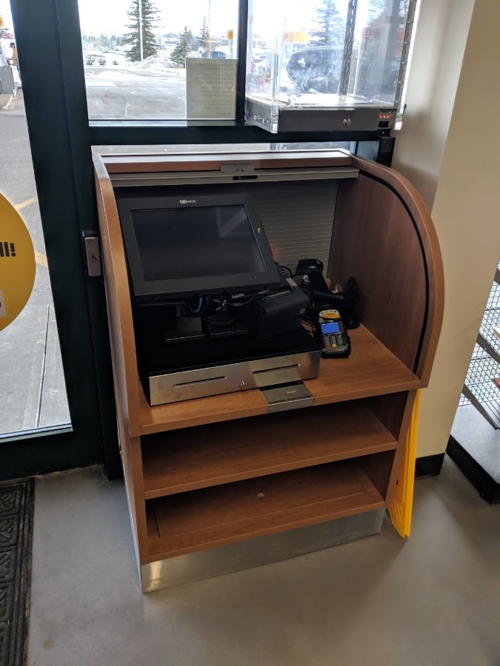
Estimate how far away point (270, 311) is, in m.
1.476
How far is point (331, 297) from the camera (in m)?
1.801
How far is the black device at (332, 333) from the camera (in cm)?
162.4
